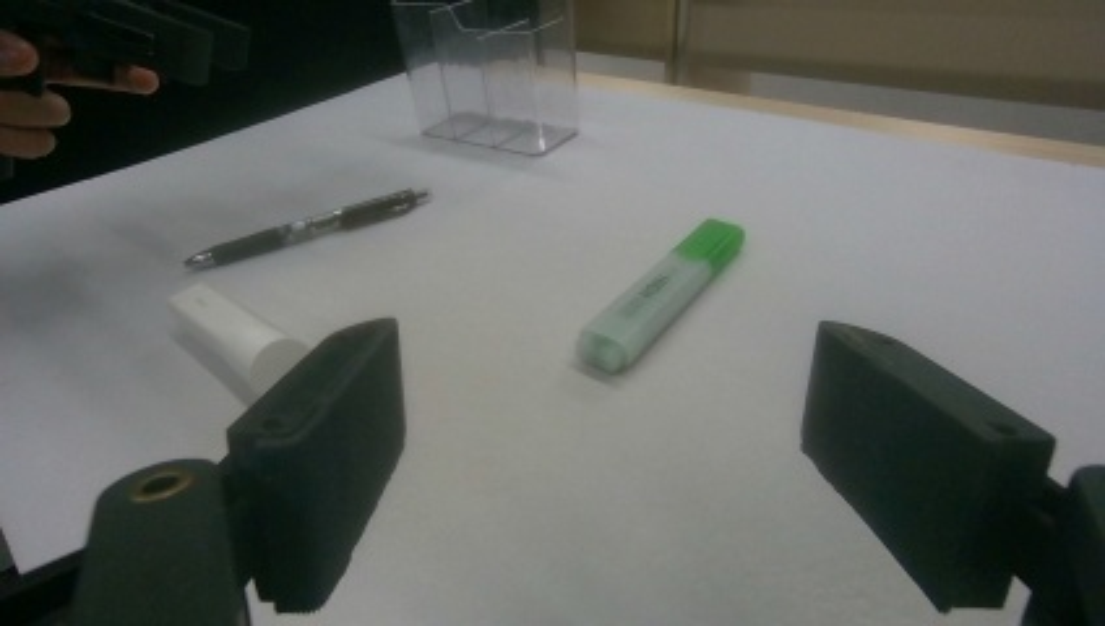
Does nudging the white stick @ (235, 340) toward the left edge of the picture mean closing in on the highlighter @ (665, 296) sideways?
No.

Suppose the lens faces south horizontally: is the white stick @ (235, 340) more to the west or east of the image centre?
East.

